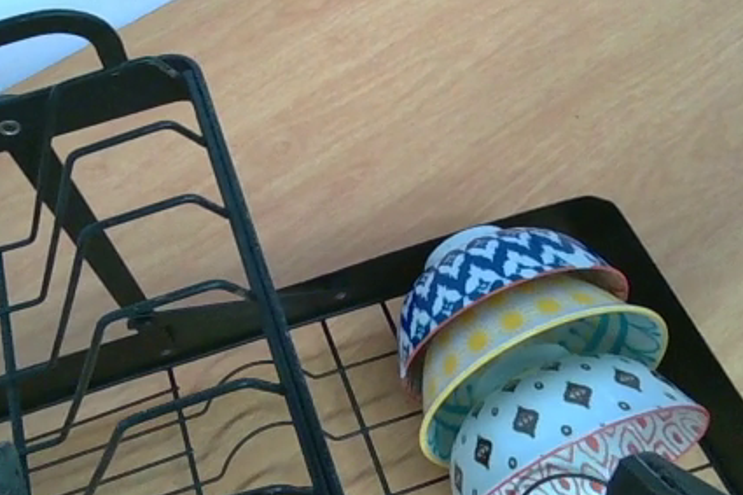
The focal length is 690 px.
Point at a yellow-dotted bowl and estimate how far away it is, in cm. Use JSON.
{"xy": [567, 312], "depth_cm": 27.9}
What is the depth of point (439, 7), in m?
0.534
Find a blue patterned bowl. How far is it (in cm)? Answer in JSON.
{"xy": [490, 264], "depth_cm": 29.8}
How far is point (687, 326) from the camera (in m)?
0.328
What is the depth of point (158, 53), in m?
0.527
